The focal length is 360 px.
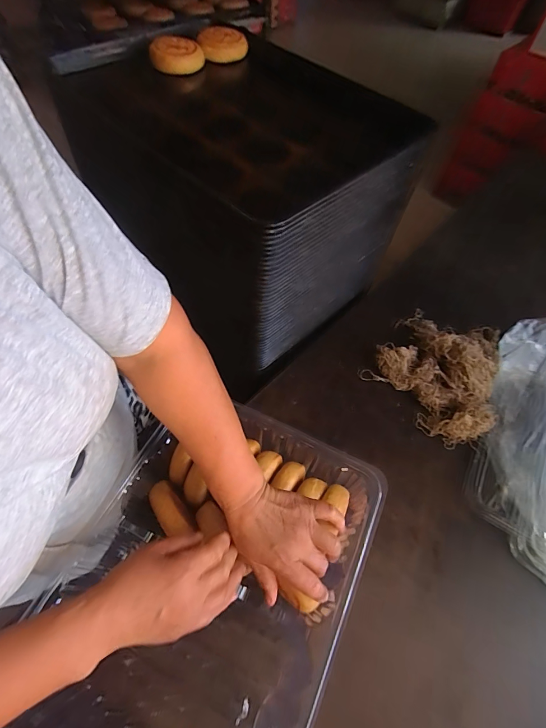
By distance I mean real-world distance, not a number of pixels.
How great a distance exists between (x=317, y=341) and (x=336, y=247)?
21.9 centimetres

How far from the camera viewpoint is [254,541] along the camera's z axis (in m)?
0.391

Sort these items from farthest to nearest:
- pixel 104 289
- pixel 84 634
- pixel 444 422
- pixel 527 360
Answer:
pixel 527 360
pixel 444 422
pixel 84 634
pixel 104 289

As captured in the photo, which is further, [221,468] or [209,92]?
[209,92]

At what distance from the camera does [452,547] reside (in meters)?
0.536

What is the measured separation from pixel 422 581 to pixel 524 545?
0.158 metres

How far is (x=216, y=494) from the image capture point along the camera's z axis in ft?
1.303

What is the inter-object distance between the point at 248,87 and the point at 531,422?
821mm

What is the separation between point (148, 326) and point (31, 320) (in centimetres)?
8.9

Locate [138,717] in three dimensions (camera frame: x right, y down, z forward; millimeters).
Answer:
(-159, 416, 422)

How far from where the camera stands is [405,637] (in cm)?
48.0

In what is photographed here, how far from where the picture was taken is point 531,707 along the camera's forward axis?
44.1 cm

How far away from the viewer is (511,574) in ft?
1.694

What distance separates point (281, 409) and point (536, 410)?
46.0 cm

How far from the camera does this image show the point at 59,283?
0.232m

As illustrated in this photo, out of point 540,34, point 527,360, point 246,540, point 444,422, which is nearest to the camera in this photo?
point 246,540

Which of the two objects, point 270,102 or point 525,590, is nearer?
point 525,590

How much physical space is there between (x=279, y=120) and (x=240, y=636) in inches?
31.13

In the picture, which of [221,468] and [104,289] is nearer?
[104,289]

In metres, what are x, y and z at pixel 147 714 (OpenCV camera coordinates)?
(-0.148, 0.415, 0.424)

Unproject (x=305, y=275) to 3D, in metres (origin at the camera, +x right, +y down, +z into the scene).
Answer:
(0.051, -0.140, 0.569)

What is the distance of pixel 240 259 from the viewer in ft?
1.571

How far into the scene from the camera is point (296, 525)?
40.2cm
